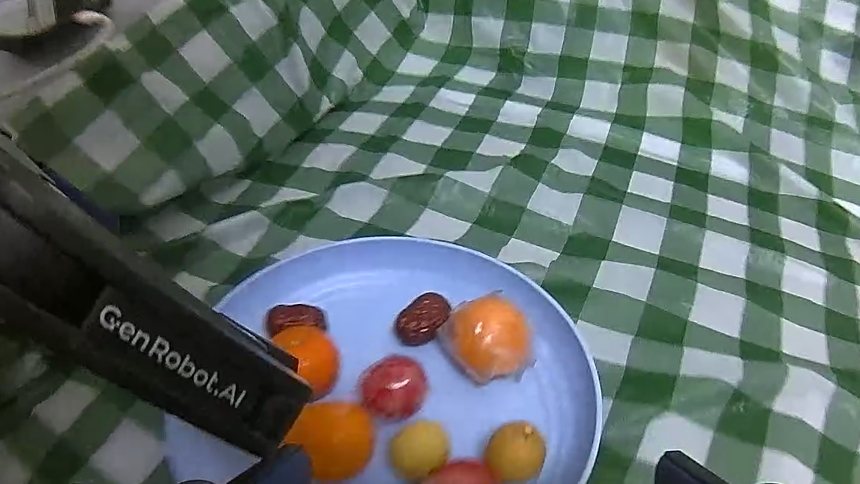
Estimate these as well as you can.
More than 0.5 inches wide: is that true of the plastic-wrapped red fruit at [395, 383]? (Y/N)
Y

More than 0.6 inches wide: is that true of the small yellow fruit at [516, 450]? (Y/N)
Y

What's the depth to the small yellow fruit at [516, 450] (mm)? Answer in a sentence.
The small yellow fruit at [516, 450] lies at roughly 230 millimeters from the camera.

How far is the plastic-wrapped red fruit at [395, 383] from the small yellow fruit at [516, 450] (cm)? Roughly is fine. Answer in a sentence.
Taking depth into account, the plastic-wrapped red fruit at [395, 383] and the small yellow fruit at [516, 450] are 6 centimeters apart.

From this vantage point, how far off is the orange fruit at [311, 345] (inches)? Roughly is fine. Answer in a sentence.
From the lens, the orange fruit at [311, 345] is about 10 inches away.

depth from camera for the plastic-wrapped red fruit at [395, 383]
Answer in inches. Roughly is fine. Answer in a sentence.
The camera sees the plastic-wrapped red fruit at [395, 383] at a depth of 10 inches.

